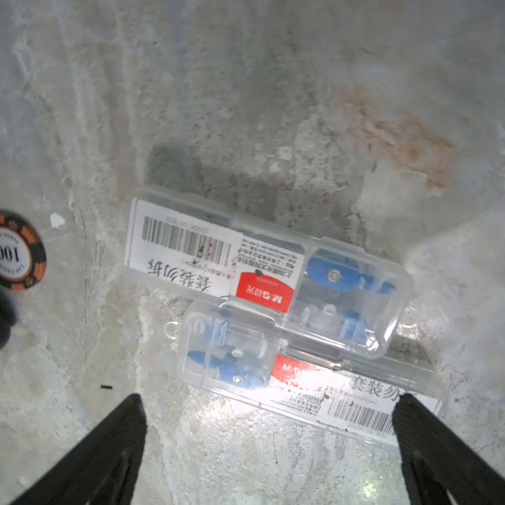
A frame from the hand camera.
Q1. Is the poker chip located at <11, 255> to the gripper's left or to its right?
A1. left

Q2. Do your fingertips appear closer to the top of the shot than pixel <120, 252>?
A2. no

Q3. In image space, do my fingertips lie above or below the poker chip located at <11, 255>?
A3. below

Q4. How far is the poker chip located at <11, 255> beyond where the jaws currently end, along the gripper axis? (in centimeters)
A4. 7.3 centimeters

